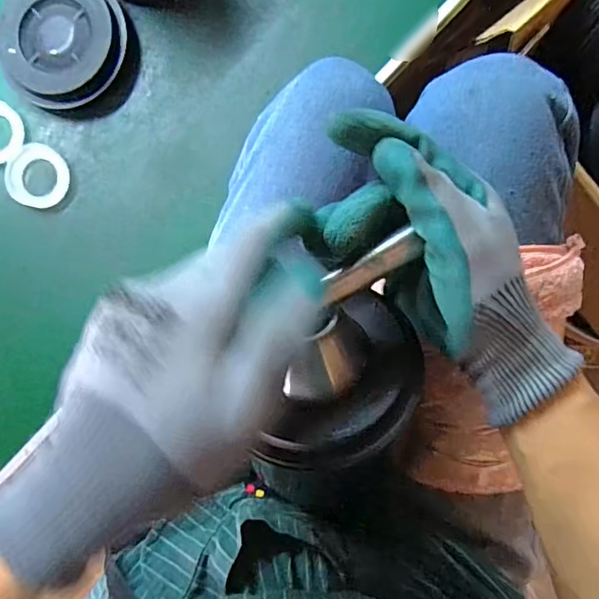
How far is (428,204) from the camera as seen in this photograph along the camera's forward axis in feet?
0.865

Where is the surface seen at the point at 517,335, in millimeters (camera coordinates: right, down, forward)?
(111, 19, 271)

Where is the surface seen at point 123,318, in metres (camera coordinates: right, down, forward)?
(-0.070, 0.009, 0.212)

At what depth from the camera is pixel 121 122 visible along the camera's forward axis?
1.713 feet

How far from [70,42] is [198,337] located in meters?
0.430

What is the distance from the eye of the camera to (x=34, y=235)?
0.520 m

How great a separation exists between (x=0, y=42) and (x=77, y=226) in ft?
0.595

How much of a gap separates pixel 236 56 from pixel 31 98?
7.88 inches

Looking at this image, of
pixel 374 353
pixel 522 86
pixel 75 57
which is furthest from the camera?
pixel 75 57

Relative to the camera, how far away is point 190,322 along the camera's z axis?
0.200 meters

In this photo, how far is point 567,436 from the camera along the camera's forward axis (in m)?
0.276

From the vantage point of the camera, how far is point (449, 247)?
26.2 centimetres

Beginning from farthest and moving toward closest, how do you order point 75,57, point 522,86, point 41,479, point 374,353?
point 75,57
point 522,86
point 374,353
point 41,479

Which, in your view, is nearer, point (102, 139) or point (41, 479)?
point (41, 479)

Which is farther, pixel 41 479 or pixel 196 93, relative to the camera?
pixel 196 93

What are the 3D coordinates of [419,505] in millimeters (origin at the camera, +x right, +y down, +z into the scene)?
(89, 154, 386)

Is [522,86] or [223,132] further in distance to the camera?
[223,132]

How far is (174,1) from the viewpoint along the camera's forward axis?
521 millimetres

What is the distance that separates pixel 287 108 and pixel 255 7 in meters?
0.202

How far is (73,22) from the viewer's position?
50.6 cm

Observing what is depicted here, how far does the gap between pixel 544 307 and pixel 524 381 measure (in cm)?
8.0

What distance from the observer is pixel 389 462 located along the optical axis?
1.257 ft

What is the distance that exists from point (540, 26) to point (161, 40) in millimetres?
341
